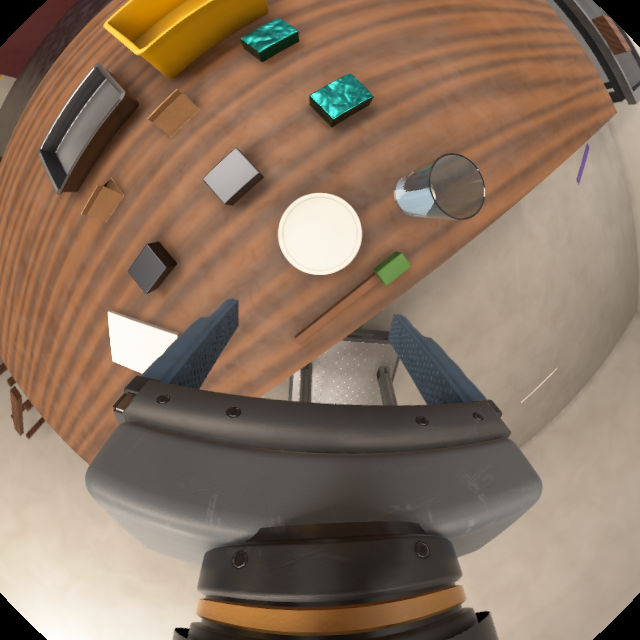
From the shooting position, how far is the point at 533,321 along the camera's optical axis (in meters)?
1.383

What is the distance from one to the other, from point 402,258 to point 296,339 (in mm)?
190

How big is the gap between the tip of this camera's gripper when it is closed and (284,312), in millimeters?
170

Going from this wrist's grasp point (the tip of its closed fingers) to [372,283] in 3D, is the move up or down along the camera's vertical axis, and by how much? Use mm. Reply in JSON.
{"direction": "up", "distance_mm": 51}

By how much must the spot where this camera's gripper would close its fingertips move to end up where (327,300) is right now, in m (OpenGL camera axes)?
(0.014, 0.028, -0.158)

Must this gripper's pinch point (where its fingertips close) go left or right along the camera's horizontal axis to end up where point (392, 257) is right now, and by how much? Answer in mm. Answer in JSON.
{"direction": "right", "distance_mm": 102}

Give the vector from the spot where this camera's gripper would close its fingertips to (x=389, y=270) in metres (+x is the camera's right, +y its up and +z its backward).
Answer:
(0.096, 0.066, -0.116)

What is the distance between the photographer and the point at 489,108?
24.8 centimetres

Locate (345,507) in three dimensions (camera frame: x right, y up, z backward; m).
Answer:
(0.005, -0.040, -0.043)

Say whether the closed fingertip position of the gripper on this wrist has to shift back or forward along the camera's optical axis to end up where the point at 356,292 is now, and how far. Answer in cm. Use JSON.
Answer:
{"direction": "forward", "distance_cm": 14.1}

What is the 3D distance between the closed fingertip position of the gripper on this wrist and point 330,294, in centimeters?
16.0

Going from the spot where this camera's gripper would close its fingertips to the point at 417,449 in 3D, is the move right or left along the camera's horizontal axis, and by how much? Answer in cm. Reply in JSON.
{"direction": "right", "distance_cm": 3.1}

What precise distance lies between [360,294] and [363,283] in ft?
0.053

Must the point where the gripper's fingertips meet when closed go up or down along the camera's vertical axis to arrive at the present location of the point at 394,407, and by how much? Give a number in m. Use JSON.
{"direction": "down", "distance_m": 0.029}

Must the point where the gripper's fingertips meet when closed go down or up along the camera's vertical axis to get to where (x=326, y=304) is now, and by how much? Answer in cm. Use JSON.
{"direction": "up", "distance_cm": 2.3}

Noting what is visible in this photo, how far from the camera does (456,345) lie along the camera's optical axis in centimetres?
141.6

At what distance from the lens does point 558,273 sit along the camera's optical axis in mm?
1251

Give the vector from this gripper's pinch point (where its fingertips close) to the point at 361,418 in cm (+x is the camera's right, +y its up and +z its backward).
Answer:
(1.6, -3.0, 13.6)

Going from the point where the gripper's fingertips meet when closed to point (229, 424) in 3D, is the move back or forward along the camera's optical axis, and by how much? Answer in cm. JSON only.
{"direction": "back", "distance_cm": 14.5}
